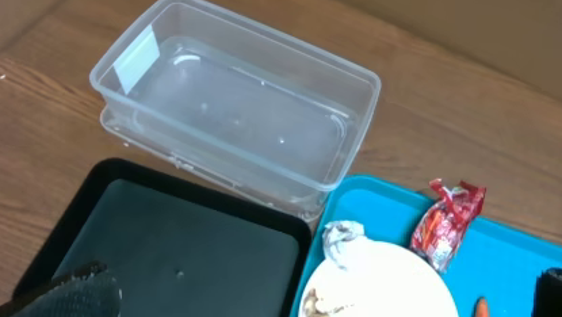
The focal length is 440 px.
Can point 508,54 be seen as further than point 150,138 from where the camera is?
Yes

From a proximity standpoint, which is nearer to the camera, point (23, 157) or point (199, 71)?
point (23, 157)

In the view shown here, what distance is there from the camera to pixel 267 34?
1.926 feet

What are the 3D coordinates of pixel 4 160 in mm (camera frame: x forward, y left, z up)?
(570, 334, -1)

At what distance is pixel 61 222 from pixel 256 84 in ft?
1.007

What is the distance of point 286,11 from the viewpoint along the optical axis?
2.445 ft

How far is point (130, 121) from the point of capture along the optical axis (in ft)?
1.876

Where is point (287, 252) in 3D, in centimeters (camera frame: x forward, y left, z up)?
(54.3, -1.0, -11.3)

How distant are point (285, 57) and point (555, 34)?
420 millimetres

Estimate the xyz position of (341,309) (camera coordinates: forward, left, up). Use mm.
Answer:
(506, -71, -171)

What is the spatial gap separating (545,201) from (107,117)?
0.622m

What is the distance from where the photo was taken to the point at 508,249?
1.864ft

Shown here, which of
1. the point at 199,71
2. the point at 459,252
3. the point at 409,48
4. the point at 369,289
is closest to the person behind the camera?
the point at 369,289

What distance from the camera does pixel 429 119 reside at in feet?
2.174

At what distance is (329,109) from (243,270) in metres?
0.258

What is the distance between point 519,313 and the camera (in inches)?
20.85

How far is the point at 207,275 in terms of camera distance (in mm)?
523

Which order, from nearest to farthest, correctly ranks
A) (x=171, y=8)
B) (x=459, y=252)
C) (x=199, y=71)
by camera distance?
(x=459, y=252), (x=171, y=8), (x=199, y=71)

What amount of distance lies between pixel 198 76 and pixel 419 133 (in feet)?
1.113

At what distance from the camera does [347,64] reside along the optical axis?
1.857ft

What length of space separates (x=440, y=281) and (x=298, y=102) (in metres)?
0.311

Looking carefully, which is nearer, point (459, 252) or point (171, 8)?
point (459, 252)

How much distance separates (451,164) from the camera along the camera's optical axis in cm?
62.8
